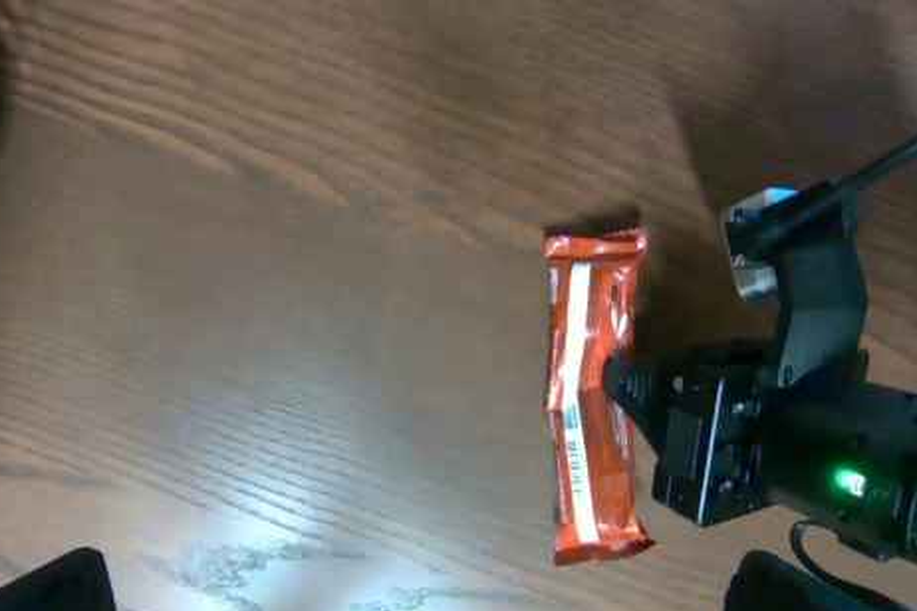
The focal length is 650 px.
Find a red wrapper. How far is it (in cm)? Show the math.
Pixel: (596, 264)
Opposite edges: (594, 239), (601, 559)
Size in pixels = √((601 - 594)² + (559 - 239)²) = 320 px
Actual size ≈ 17.8 cm
Distance from the camera = focal length × actual size / size in pixels = 650 × 17.8 / 320 = 36.2 cm
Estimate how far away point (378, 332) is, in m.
0.35
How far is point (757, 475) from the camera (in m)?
0.26
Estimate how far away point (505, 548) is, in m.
0.37
